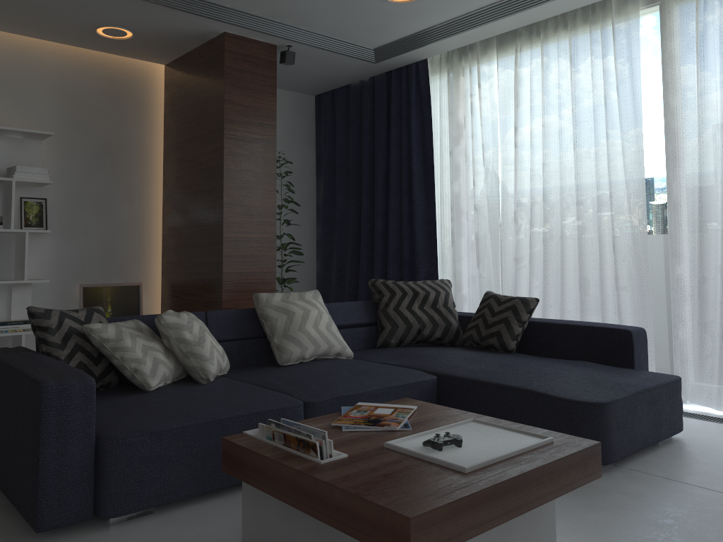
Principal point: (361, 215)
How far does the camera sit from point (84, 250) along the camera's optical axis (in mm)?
4952

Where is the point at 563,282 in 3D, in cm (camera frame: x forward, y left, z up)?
(429, -139, -46)

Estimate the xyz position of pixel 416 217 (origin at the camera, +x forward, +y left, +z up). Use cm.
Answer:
(526, -47, -1)

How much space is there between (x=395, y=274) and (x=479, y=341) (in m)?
1.75

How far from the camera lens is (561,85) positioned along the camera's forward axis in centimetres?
438

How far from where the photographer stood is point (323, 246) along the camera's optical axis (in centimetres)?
621

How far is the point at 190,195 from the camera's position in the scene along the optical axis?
16.0 ft

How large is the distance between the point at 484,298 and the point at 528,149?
1.29 metres

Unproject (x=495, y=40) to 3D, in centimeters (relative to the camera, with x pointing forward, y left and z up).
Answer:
(485, -104, 136)

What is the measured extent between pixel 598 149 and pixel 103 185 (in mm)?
3799

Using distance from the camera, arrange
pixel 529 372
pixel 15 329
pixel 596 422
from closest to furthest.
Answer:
pixel 596 422
pixel 529 372
pixel 15 329

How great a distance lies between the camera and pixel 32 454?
202 centimetres

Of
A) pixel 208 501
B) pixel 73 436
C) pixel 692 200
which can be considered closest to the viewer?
pixel 73 436

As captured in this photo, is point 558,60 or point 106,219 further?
point 106,219

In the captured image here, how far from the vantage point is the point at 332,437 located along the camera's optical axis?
1.90 meters

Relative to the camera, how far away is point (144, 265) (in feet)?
17.3

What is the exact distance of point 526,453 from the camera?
1.73 meters

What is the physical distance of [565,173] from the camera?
4.34 meters

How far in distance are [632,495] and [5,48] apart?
4.92 m

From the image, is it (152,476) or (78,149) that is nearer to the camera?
(152,476)

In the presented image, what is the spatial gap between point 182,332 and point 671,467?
86.5 inches

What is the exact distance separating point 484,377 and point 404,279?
238 cm

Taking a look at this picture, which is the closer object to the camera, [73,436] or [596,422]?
[73,436]
